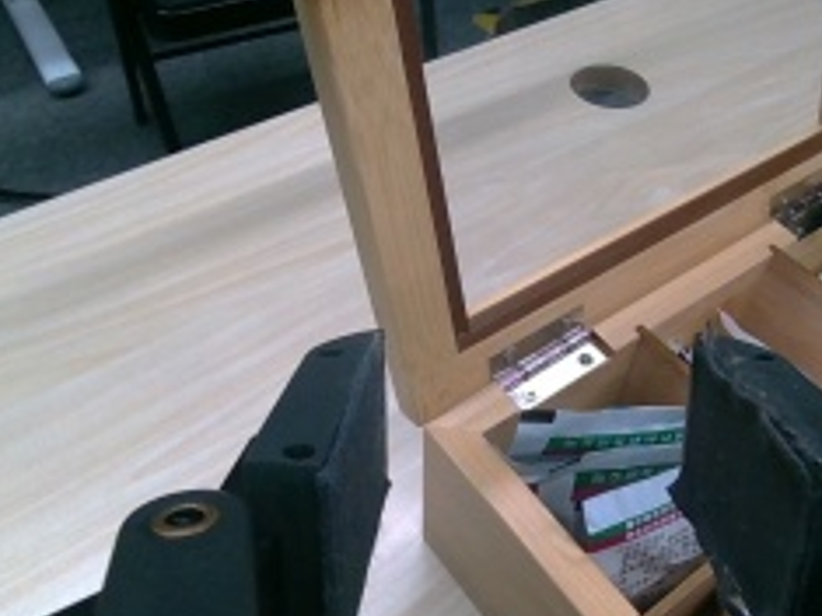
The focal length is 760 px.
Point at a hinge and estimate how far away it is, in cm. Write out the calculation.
Pixel: (561, 351)
Edges: (531, 338), (563, 388)
Size in the image = √((563 - 531)² + (388 - 338)²) = 59 px
Physical size ≈ 1.9 cm
Distance from the camera = focal length · physical size / size in the image = 760 · 1.9 / 59 = 24.5 cm
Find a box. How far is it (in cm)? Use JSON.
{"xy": [736, 131], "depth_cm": 26.8}
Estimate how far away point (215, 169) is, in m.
0.41
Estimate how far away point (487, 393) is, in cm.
23.0
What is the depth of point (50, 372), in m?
0.32
